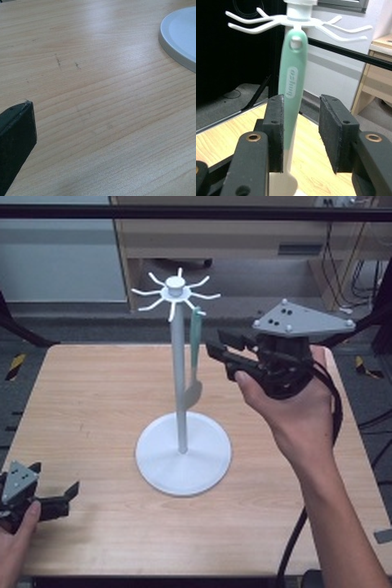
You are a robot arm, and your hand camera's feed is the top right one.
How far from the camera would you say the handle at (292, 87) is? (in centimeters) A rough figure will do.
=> About 13 centimeters
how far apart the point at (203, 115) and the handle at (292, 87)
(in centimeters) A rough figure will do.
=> About 164 centimeters
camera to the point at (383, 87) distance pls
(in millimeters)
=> About 1381 millimeters
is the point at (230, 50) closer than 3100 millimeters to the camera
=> Yes
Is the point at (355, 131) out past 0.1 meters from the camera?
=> No
